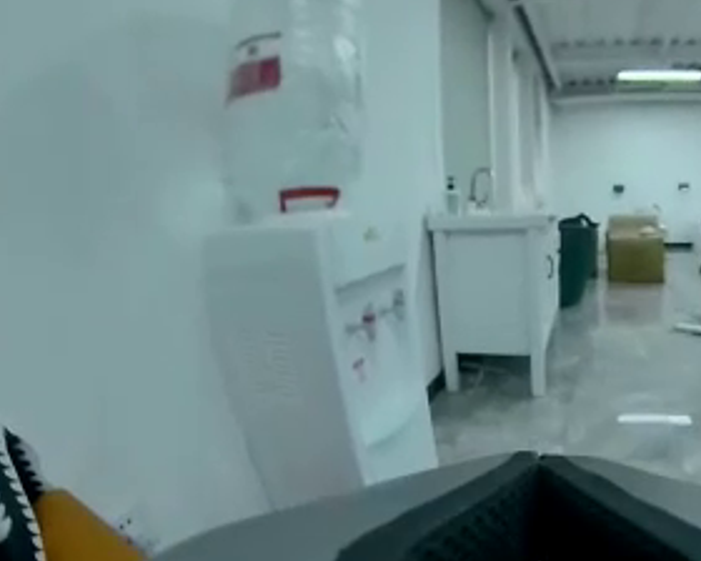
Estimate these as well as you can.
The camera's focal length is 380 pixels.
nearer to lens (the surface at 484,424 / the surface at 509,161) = the surface at 484,424
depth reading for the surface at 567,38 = 3.56 meters
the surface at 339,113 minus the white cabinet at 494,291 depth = -0.80 meters
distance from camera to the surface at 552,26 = 3.29 meters
